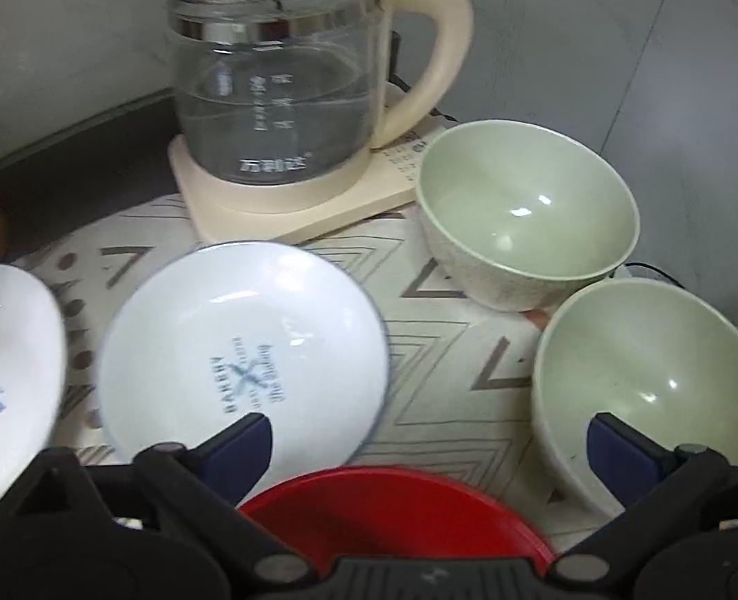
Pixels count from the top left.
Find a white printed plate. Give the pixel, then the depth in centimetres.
x=245, y=354, 31.4 cm
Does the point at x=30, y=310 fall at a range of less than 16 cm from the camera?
Nope.
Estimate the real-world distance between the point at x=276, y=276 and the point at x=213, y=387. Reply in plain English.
It's about 8.2 cm.
